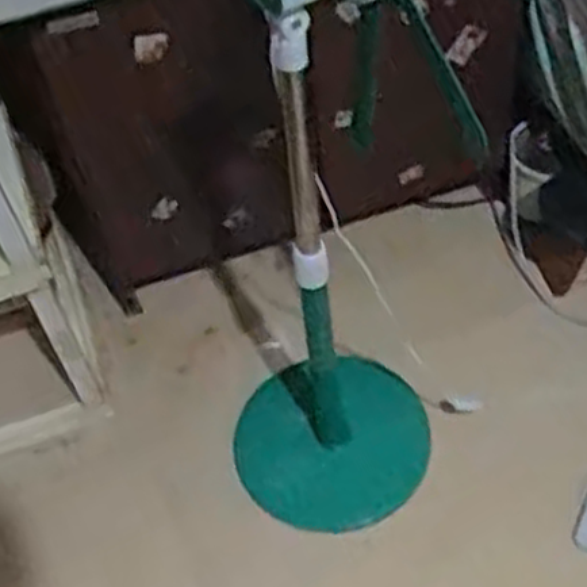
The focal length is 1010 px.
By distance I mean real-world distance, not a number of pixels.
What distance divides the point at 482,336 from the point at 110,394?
0.596 meters

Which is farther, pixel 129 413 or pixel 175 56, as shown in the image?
pixel 129 413

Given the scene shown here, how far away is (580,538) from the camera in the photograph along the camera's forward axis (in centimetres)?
140.6

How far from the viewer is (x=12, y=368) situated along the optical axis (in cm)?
162.8

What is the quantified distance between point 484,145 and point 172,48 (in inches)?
23.37

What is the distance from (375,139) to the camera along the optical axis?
1577 millimetres

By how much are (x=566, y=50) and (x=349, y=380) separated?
1.965ft

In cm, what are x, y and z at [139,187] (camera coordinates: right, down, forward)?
(-23.5, -16.3, 157.1)

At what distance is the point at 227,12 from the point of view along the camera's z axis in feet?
4.214

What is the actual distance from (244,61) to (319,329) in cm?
41.2

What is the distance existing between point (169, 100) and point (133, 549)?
661 mm

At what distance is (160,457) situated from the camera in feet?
5.130

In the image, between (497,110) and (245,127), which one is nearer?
(245,127)

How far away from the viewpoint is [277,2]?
2.788ft

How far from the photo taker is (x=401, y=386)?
60.68 inches

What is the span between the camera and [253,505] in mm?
1515

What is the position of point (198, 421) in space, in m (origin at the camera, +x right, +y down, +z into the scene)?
(-0.146, 0.198, 1.566)

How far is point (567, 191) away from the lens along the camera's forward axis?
163.9cm

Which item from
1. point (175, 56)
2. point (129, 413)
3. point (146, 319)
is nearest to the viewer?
point (175, 56)

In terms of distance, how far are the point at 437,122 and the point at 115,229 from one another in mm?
541

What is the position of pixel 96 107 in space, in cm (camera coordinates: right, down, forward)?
(-27.7, -26.3, 144.8)

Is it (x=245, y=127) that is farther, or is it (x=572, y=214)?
(x=572, y=214)

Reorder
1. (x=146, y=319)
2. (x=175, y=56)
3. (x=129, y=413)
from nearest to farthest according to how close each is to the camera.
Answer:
1. (x=175, y=56)
2. (x=129, y=413)
3. (x=146, y=319)
